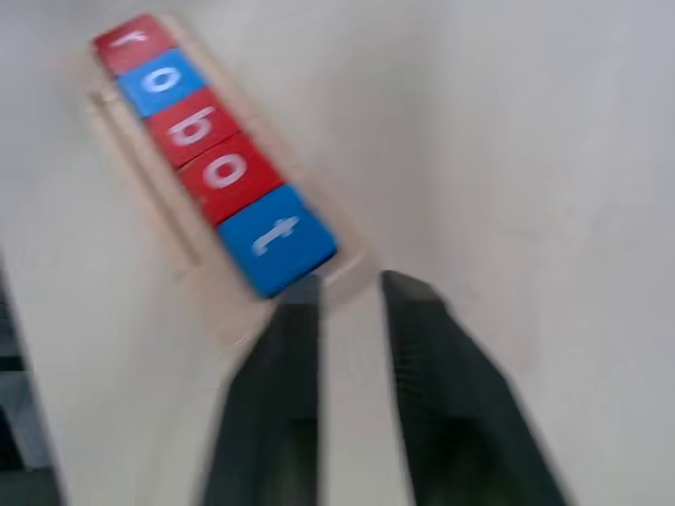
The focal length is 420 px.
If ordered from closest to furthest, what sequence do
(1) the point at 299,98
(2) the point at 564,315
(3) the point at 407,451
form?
(3) the point at 407,451 < (2) the point at 564,315 < (1) the point at 299,98

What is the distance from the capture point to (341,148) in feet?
0.554

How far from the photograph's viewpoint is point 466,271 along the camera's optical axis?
14.1 centimetres

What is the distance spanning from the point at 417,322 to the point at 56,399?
0.137m

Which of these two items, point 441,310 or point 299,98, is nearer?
point 441,310

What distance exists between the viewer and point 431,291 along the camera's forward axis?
0.274 feet

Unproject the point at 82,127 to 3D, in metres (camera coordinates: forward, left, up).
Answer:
(0.194, 0.116, 0.060)

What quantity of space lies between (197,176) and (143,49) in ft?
0.277

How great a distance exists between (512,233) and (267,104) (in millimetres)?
116

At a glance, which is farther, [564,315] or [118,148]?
[118,148]

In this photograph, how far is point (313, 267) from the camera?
14.5 cm

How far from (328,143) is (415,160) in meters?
0.036

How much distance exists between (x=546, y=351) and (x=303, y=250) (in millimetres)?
84

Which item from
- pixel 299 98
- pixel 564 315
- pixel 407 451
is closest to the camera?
pixel 407 451

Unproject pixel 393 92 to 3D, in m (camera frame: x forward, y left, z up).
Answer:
(0.183, -0.028, 0.071)

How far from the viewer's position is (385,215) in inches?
6.03

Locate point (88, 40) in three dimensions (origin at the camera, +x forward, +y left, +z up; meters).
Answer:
(0.220, 0.130, 0.114)

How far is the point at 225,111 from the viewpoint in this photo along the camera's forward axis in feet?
0.583

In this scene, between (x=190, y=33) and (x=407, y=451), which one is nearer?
(x=407, y=451)

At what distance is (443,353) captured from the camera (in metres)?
0.068

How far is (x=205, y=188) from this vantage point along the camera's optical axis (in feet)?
0.533

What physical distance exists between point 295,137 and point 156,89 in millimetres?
70

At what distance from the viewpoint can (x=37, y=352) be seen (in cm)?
15.2
